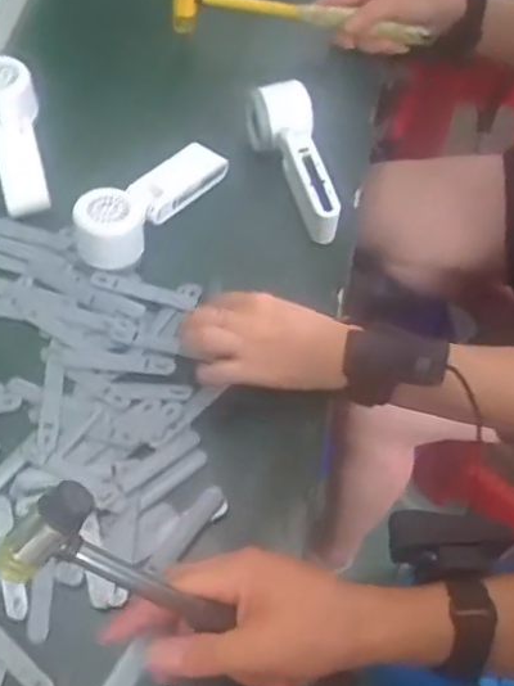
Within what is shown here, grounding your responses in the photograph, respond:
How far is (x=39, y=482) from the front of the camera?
0.540m

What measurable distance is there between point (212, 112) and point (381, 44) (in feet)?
1.211

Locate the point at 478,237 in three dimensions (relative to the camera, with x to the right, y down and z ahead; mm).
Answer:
(261, -123, 911)

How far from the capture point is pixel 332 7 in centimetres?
79.5

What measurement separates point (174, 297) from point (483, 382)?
0.261m

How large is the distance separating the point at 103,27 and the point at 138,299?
0.541 m

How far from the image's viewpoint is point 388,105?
1590 mm

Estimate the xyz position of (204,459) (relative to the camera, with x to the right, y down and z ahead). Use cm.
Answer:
(-4.0, 8.9, 56.2)

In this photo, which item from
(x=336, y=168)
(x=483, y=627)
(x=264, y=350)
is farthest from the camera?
(x=336, y=168)

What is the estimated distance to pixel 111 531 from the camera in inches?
20.92

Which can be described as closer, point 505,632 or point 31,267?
point 505,632

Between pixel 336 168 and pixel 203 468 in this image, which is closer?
pixel 203 468

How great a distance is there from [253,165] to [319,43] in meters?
0.174

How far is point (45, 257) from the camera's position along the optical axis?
0.666m

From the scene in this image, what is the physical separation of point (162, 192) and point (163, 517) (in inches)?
11.54

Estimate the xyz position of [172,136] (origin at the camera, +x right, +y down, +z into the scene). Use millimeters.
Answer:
(-133, -317, 1183)

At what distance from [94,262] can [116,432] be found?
0.542 feet

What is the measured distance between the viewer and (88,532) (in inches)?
20.91

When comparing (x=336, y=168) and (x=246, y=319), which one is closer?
(x=246, y=319)

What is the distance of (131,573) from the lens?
0.377 metres

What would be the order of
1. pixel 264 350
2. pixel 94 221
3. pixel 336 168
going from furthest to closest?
1. pixel 336 168
2. pixel 94 221
3. pixel 264 350

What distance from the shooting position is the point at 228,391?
0.579m

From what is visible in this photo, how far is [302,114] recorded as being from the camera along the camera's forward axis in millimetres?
706
